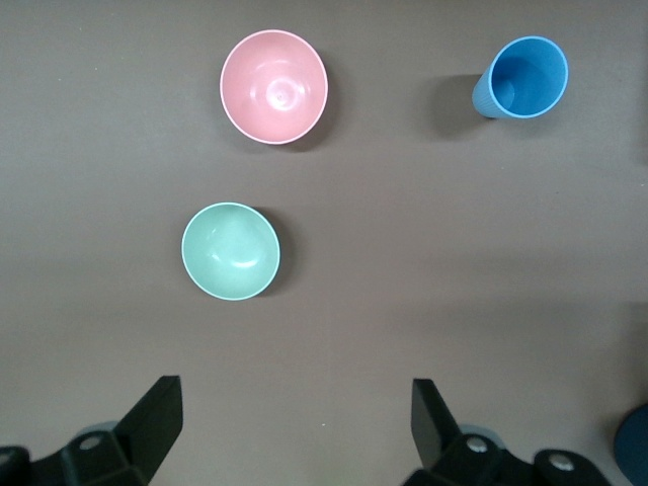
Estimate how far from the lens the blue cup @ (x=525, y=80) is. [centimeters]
48.2 centimeters from the camera.
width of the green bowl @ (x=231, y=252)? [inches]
5.4 inches wide.
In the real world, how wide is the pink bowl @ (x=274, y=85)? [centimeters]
About 13.7 centimeters, judging by the image.
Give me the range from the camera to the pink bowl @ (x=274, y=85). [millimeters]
The camera is 524 millimeters from the pink bowl @ (x=274, y=85).
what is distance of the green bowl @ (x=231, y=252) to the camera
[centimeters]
Depth: 58.3 centimeters.
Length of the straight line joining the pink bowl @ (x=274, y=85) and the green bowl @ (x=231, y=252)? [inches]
Around 9.6 inches.
